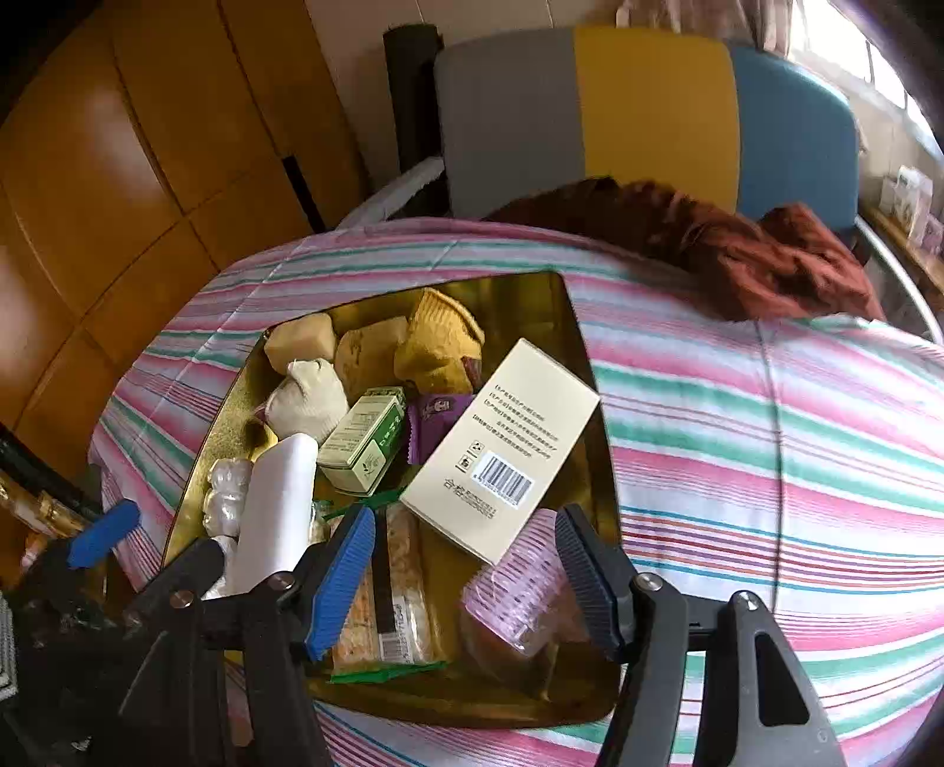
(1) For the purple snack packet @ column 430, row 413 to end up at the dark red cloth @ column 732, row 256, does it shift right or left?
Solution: right
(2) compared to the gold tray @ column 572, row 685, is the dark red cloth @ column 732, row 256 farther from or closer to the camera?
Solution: farther
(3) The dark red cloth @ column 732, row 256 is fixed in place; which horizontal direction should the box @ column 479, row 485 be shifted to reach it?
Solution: right
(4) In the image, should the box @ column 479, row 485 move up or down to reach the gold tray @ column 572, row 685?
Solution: down
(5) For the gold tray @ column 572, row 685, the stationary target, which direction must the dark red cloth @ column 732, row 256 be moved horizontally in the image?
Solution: left
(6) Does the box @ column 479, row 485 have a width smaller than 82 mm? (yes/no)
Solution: yes
